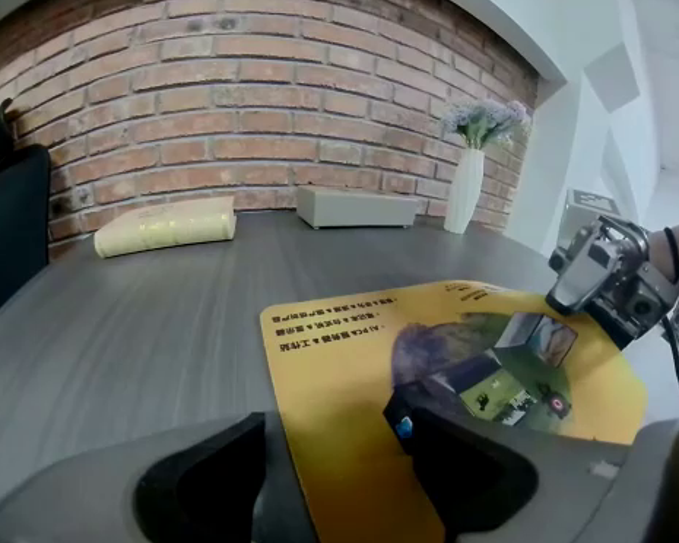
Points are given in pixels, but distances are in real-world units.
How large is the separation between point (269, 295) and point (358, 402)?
13.1 centimetres

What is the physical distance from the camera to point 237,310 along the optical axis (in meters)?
0.178

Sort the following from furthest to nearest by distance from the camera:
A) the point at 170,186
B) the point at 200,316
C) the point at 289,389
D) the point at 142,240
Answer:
the point at 170,186, the point at 142,240, the point at 200,316, the point at 289,389

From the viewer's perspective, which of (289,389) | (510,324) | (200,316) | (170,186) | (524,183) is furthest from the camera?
(524,183)

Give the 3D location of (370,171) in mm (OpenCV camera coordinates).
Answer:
(81, -269, 578)

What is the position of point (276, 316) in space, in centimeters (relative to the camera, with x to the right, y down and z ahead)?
(-5.2, 3.6, 17.4)

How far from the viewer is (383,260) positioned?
0.306m

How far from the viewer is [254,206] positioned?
1.701 ft

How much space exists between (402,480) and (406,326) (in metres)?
0.120

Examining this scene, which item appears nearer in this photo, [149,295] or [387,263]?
[149,295]

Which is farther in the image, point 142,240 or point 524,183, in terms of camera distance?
point 524,183

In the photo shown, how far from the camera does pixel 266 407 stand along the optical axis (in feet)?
0.338

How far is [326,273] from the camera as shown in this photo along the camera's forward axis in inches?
9.98

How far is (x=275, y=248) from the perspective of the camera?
31.0 cm

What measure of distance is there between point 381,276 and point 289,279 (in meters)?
0.107

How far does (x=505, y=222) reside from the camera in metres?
0.848

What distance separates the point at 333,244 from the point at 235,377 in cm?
25.6

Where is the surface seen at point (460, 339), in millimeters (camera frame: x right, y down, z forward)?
(103, 55, 167)

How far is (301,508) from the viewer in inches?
2.37

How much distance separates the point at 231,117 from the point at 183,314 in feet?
1.523

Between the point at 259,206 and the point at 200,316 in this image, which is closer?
the point at 200,316

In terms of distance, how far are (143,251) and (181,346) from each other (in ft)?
0.843

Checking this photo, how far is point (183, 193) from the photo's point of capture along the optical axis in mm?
445
